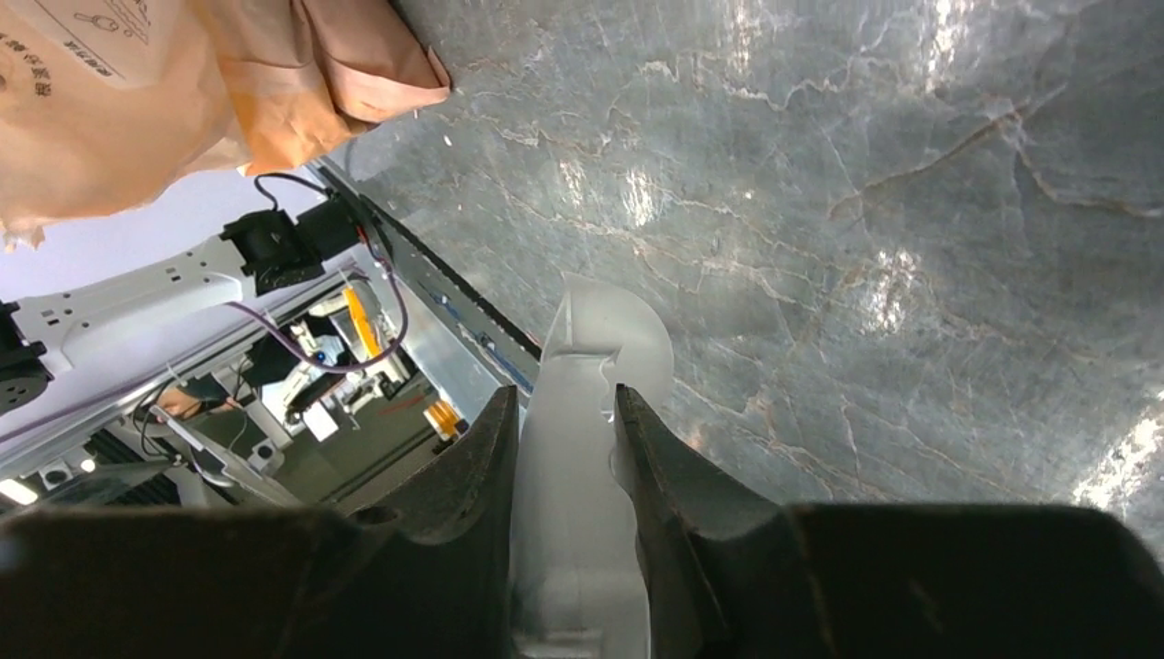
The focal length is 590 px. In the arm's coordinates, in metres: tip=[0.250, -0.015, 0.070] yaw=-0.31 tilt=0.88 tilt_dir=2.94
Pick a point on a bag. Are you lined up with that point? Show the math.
Bag: at (159, 89)
Spot straight below the gripper: (571, 400)
Offset right in the picture ≈ -0.217 m
Offset up in the picture ≈ -0.005 m, after correcting for the viewing angle (in raw pixels, the point is above the landing spot)
Picture right, in the arm's axes = (cos(yaw), sin(yaw)) = (cos(-0.31), sin(-0.31)) = (0.952, -0.305)
Picture up, in the arm's axes = (-sin(yaw), cos(yaw)) = (0.305, 0.952)
Move = offset right * picture right + offset up * picture up = -0.217 * (0.952, -0.305) + (-0.005) * (0.305, 0.952) = (-0.208, 0.061) m
Target = tip + move = (0.250, -0.015) + (-0.208, 0.061) = (0.042, 0.046) m
Length of the move = sqrt((-0.208)^2 + 0.061^2) = 0.217 m
Lined up (within 0.02 m)? 0.217 >= 0.02, so no
